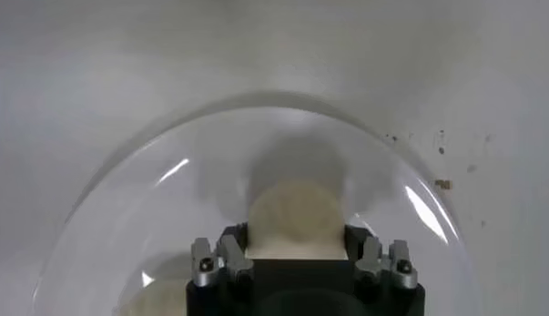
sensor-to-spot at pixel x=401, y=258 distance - 15.8 centimeters
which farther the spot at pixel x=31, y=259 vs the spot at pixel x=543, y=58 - The spot at pixel x=543, y=58
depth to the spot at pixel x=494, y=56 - 28.0 centimeters
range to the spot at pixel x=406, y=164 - 23.4 centimeters
